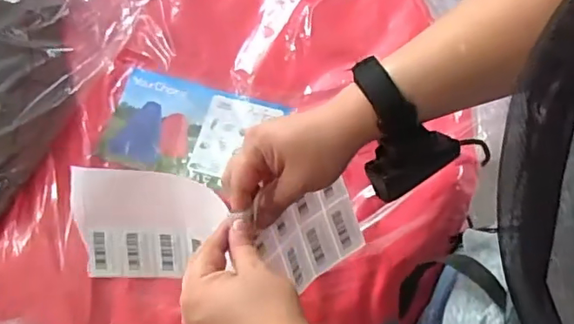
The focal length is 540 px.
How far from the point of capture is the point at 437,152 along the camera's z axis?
1.356 ft

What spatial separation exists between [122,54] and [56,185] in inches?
6.16

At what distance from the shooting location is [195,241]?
18.99 inches

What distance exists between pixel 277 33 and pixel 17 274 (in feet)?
1.17

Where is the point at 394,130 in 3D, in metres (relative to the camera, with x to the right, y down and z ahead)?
(0.078, -0.023, 0.394)

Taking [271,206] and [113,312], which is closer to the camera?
[271,206]

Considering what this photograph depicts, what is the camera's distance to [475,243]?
405mm

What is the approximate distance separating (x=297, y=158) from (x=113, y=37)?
31.2 cm

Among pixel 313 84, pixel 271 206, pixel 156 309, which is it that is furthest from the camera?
pixel 313 84

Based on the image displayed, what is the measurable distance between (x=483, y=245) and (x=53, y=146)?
419 mm

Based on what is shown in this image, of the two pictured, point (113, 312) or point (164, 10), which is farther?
point (164, 10)

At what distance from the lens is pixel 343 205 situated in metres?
0.50

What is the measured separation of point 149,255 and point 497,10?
356 millimetres

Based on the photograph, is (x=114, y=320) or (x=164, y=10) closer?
(x=114, y=320)

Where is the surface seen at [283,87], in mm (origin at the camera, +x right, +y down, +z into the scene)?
(-4, -78, 570)

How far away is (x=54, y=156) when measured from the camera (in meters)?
0.55

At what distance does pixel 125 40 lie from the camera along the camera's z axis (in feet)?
1.96

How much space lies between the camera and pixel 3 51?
514mm

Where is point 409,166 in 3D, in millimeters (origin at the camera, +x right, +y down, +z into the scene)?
(92, 4, 410)

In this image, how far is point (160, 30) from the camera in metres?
0.59

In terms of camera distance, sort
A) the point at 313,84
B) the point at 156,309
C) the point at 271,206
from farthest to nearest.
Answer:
the point at 313,84 > the point at 156,309 > the point at 271,206

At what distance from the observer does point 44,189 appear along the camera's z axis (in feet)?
1.80

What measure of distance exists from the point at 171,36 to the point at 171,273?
255 millimetres
